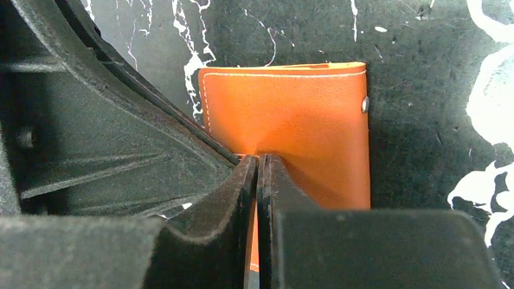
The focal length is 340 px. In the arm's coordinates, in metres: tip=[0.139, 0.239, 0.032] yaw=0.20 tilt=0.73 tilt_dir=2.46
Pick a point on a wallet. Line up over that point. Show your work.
Wallet: at (300, 114)
Going straight down, the gripper lands at: (259, 160)
Error right in the picture ≈ 0.017 m
Error up in the picture ≈ 0.023 m
Picture right, in the arm's axes = (cos(yaw), sin(yaw)) = (cos(0.20), sin(0.20)) = (0.980, 0.199)
Picture up, in the arm's axes = (-sin(yaw), cos(yaw)) = (-0.199, 0.980)
Move = error right * picture right + error up * picture up = 0.017 * (0.980, 0.199) + 0.023 * (-0.199, 0.980) = (0.012, 0.026) m
Goal = tip + move = (0.139, 0.239) + (0.012, 0.026) = (0.151, 0.265) m
Distance to move = sqrt(0.012^2 + 0.026^2) = 0.029 m
Lined up before the move (within 0.02 m)? 0.029 >= 0.02, so no
